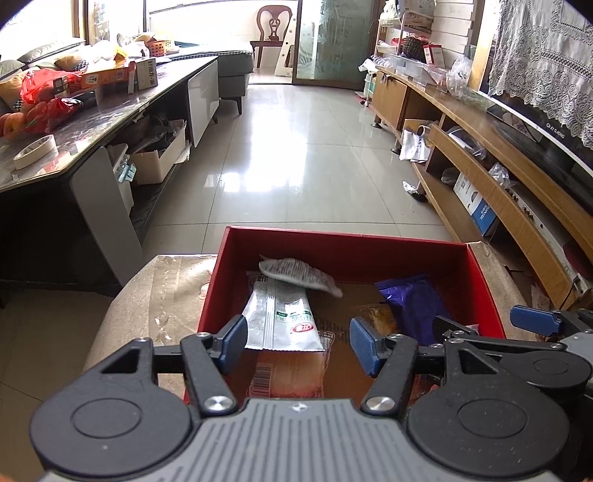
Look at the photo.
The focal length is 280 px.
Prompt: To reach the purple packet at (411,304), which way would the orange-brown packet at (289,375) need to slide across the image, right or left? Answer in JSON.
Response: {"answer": "right"}

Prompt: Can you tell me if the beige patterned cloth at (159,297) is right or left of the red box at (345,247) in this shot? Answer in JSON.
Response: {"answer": "left"}

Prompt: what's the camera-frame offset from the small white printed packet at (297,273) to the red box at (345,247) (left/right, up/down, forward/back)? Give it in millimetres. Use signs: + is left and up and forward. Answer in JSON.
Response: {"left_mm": -50, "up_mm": 26, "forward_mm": 15}

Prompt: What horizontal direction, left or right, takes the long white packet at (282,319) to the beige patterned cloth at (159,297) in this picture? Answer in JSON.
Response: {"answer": "left"}

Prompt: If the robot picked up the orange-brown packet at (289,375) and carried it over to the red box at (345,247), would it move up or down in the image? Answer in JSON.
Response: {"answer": "up"}

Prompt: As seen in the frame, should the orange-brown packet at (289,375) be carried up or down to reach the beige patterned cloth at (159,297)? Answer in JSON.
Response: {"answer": "up"}

